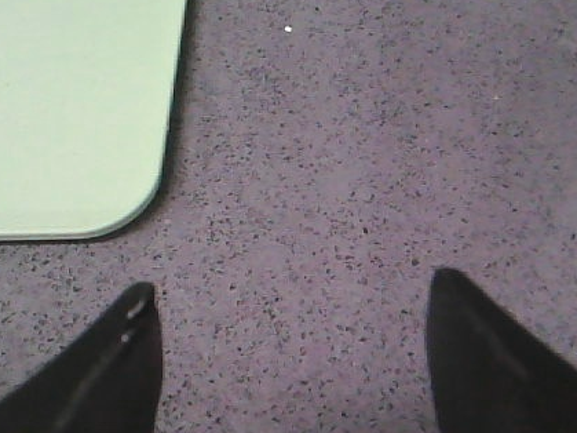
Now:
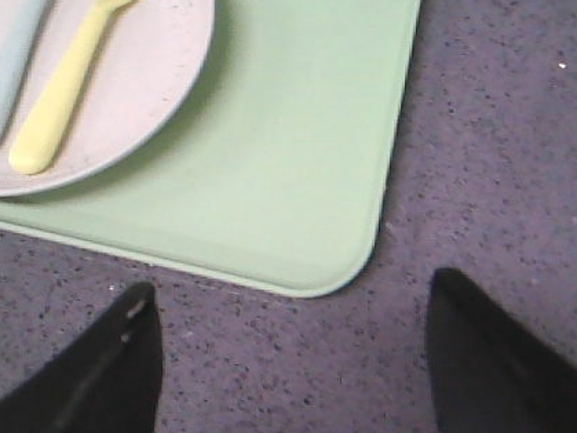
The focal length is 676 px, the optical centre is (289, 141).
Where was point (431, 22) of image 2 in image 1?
[204, 4]
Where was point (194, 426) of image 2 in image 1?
out of view
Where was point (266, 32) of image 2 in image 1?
[51, 34]
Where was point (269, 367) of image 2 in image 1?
[68, 310]
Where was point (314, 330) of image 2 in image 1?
[113, 267]
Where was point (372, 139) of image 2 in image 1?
[156, 99]
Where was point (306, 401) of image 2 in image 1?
hidden
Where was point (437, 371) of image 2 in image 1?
on the gripper
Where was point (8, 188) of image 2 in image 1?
out of view
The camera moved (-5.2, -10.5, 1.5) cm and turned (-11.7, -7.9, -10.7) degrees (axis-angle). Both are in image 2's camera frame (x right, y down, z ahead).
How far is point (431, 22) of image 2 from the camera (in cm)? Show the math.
Match in image 1: (204, 4)
Lens distortion: small
With the camera's turn undone = (204, 4) rotated by (11.7, 7.9, 10.7) degrees = (337, -152)
Shift in y = -152 - 22 = -174 px
Pixels from centre = -152 - 141 = -293 px
Depth = (focal length · move down - pixels from centre · move ahead) / shift = (676 · (-10.5) - (-293) · 1.5) / (-174) = (-7098 - (-439.5)) / (-174) = -6658.5 / (-174) = 38.3 cm
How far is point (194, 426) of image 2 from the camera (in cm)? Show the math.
Match in image 1: out of view, so can't triangulate
Depth by eye ≈ 29.4 cm
